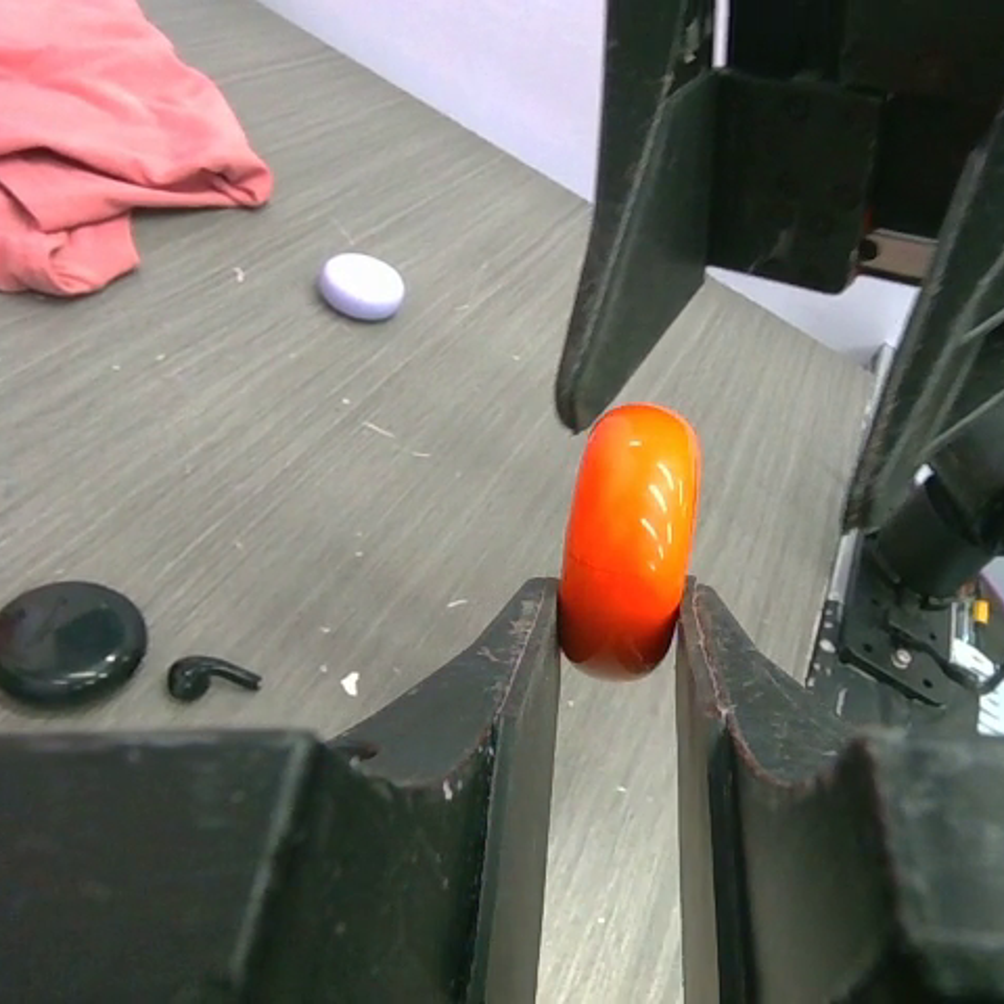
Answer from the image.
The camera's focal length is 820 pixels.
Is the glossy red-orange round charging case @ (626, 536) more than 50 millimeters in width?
no
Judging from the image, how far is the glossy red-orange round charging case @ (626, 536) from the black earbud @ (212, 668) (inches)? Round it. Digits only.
10
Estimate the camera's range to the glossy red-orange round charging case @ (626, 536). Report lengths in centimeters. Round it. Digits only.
12
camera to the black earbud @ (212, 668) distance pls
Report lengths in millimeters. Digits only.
305
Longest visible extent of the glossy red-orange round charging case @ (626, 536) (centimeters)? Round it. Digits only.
5
